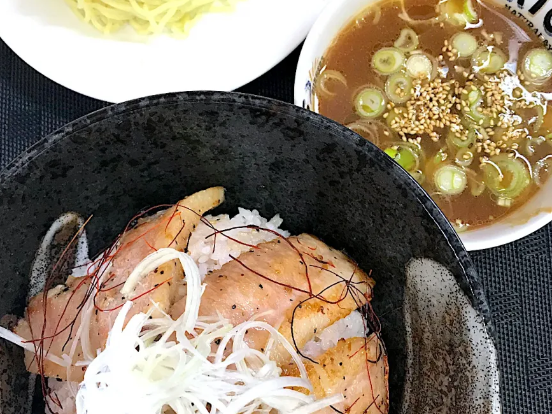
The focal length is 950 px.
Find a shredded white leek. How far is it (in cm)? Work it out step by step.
Pixel: (185, 398)
Edge pixels: (77, 406), (339, 395)
Size in the image = √((339 - 77)² + (406 - 395)²) = 262 px
True size ≈ 10.0 cm
Depth = focal length · true size / size in the image = 950 · 10.0 / 262 = 36.3 cm
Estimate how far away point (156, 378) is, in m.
0.364
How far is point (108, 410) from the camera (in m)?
0.358
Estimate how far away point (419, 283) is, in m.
0.384
